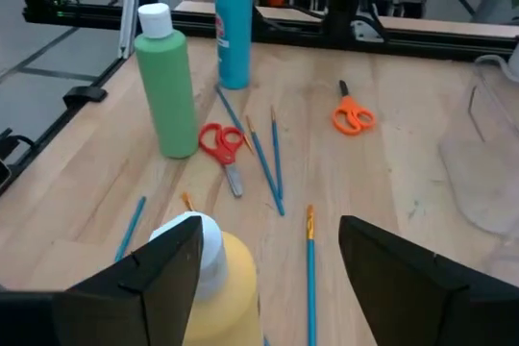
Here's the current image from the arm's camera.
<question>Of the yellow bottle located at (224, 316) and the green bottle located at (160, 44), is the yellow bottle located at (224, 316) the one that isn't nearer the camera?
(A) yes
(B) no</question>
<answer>B</answer>
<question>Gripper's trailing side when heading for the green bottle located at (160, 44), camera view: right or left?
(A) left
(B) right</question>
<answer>B</answer>
